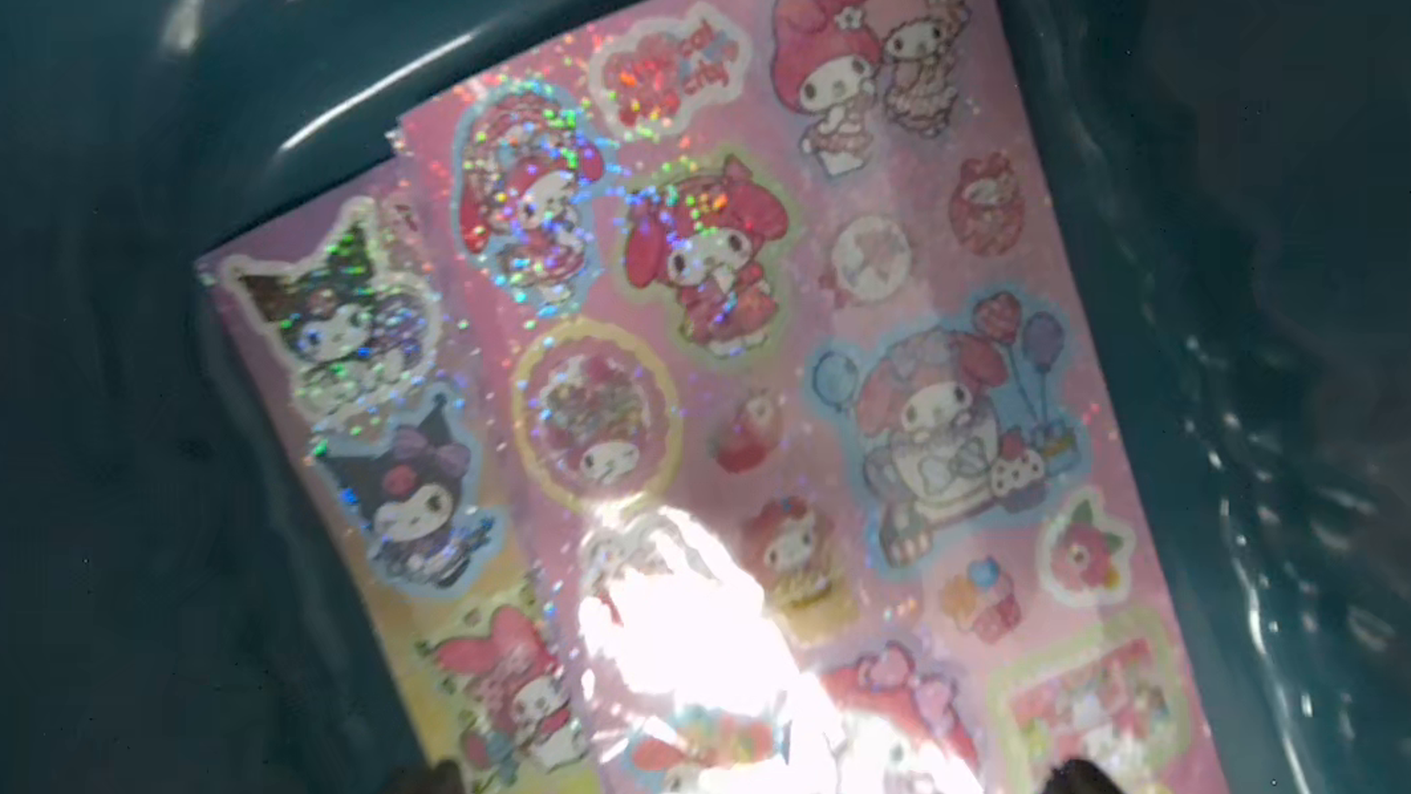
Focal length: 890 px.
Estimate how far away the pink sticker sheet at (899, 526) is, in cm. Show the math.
Actual span: about 8.7 cm
Edges: (555, 630), (1125, 459)
Span in pixels = sqrt((1125 - 555)^2 + (630 - 459)^2) = 595 px
Depth = focal length * actual span / span in pixels = 890 * 8.7 / 595 = 13.0 cm
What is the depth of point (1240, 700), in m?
0.127
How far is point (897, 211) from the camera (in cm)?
12.6
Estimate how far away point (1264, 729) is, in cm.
12.7
